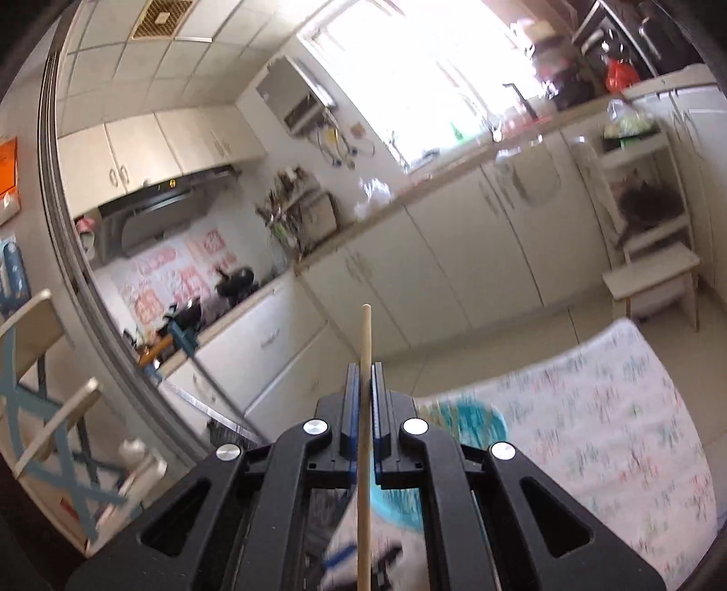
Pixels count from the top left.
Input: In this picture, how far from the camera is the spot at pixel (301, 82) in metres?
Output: 1.297 m
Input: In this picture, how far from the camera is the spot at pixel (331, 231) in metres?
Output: 1.796 m
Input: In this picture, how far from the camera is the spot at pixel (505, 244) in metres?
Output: 1.018 m
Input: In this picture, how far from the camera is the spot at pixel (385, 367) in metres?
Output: 1.635 m
